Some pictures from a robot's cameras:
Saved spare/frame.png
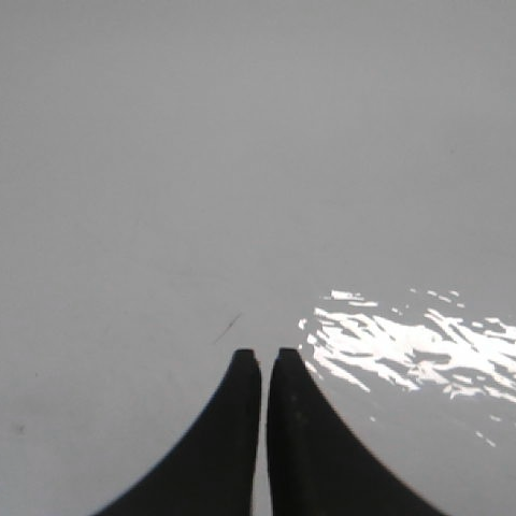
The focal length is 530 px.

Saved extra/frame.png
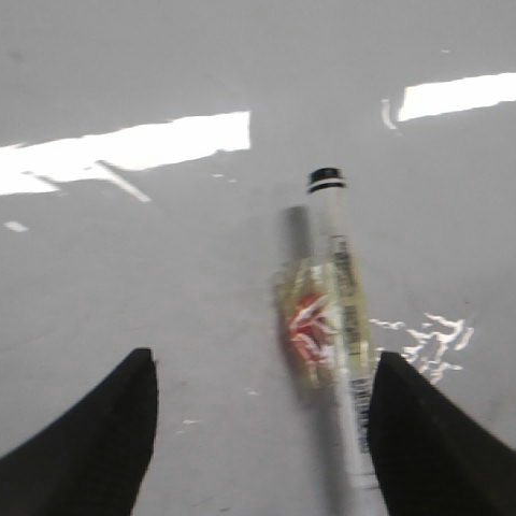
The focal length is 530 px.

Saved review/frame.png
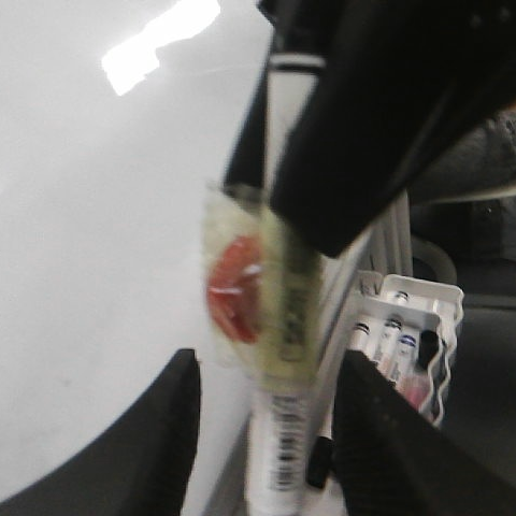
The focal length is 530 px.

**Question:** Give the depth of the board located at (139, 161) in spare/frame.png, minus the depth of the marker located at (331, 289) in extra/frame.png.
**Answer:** 9.1 cm

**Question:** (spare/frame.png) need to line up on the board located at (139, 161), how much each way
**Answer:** Left 6.5 cm and up 1.1 cm

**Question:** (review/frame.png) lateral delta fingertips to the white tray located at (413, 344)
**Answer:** Right 12.6 cm

